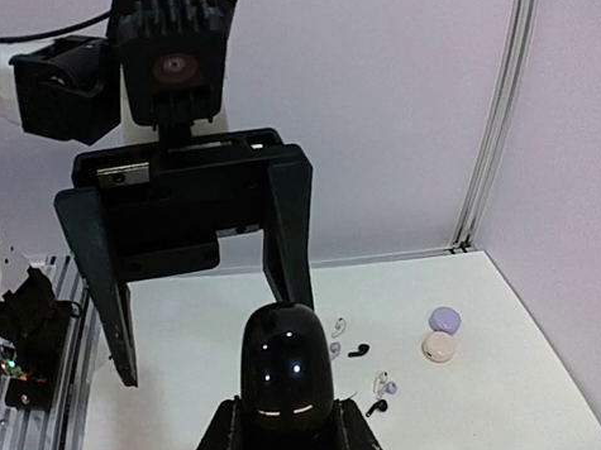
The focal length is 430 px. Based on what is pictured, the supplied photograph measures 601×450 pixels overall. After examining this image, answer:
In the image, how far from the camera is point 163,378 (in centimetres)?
54.0

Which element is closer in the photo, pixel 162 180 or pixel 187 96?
pixel 187 96

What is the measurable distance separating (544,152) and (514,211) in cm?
13.2

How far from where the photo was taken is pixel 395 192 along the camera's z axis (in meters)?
0.769

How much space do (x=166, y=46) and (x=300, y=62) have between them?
50.0cm

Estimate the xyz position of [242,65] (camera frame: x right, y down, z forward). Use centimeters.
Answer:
(-8.1, -22.5, 57.6)

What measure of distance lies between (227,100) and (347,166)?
0.758 feet

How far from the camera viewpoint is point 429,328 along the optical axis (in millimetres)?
645

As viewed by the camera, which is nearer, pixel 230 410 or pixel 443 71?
pixel 230 410

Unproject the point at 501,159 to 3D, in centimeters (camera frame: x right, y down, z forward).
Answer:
(37.0, -11.5, 72.9)

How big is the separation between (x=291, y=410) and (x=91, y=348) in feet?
1.903

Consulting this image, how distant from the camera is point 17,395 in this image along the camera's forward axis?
459 mm

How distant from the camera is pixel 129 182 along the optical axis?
0.182m

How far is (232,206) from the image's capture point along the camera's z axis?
0.676 ft

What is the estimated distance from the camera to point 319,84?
0.616 metres

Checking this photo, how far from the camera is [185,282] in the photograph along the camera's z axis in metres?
0.694

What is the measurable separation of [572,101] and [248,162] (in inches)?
22.55

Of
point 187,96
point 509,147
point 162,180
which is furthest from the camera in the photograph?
point 509,147

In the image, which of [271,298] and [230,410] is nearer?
[230,410]

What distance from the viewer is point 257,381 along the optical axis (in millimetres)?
88

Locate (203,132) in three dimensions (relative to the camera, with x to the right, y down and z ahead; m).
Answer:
(-0.048, -0.046, 0.208)

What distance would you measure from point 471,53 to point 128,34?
2.132 ft

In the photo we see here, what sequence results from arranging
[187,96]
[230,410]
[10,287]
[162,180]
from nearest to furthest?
[230,410] → [187,96] → [162,180] → [10,287]
